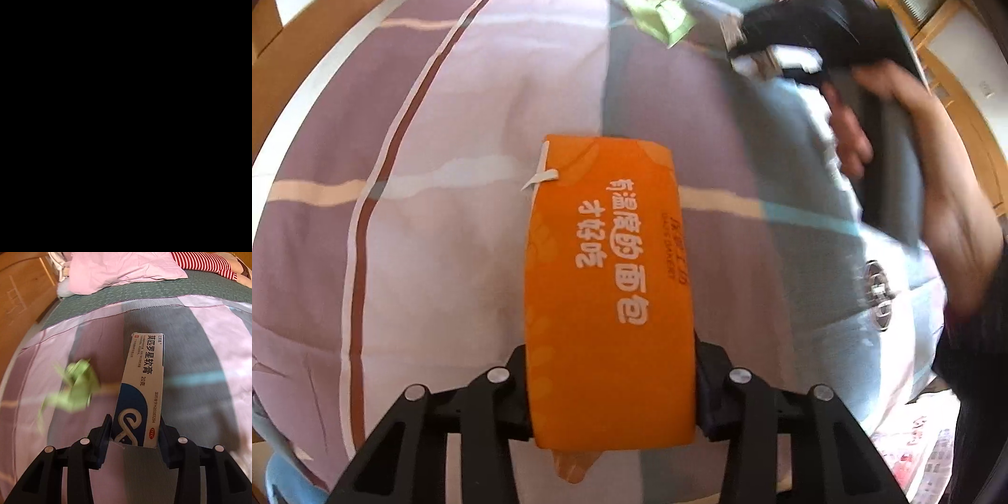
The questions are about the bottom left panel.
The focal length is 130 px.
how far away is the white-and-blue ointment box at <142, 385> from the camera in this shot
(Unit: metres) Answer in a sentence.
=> Looking through the camera, the white-and-blue ointment box at <142, 385> is about 0.111 metres away.
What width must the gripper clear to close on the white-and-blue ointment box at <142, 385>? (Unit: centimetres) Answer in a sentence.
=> To grasp the white-and-blue ointment box at <142, 385>, the gripper must open about 3.8 centimetres.
